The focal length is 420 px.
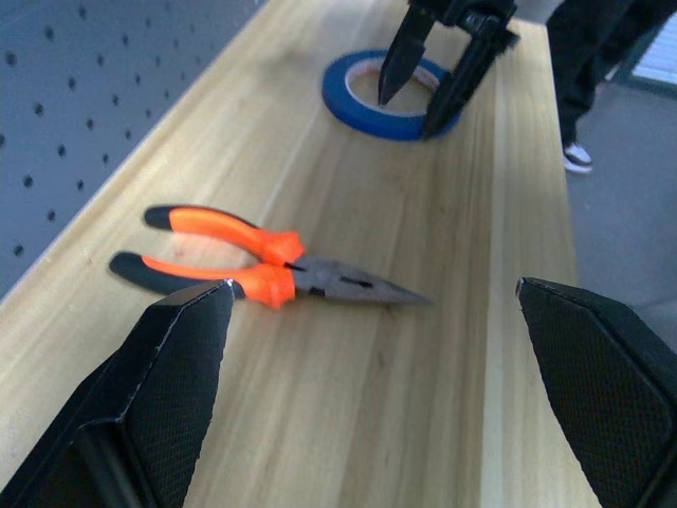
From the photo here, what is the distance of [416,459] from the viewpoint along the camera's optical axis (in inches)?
7.10

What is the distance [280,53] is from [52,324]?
27.7 cm

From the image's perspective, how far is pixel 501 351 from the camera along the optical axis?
0.21 metres

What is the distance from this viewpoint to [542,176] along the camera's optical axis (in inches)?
11.84

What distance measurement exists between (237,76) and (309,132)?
8.7 centimetres

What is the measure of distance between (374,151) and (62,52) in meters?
0.19

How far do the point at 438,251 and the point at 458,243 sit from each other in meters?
0.01

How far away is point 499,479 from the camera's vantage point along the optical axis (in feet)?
0.59

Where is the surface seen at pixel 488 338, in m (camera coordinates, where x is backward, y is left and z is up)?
(-0.218, -0.079, -0.043)

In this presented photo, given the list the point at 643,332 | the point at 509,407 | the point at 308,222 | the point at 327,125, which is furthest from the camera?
the point at 327,125

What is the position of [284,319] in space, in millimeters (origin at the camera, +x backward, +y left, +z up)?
(-213, 27, -32)

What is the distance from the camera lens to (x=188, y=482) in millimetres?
74

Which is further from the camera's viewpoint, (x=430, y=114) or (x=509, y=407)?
(x=430, y=114)

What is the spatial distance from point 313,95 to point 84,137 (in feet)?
0.55

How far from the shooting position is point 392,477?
0.575 feet

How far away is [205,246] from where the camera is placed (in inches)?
9.13

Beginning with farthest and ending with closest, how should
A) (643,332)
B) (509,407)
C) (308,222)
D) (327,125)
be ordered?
(327,125) > (308,222) > (509,407) > (643,332)

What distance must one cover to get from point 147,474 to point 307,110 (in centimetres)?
29.0

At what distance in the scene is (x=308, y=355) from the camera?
203 millimetres

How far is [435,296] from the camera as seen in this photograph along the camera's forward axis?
230 millimetres

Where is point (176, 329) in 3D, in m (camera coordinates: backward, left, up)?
(-0.072, 0.028, -0.013)

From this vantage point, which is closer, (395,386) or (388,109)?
(395,386)
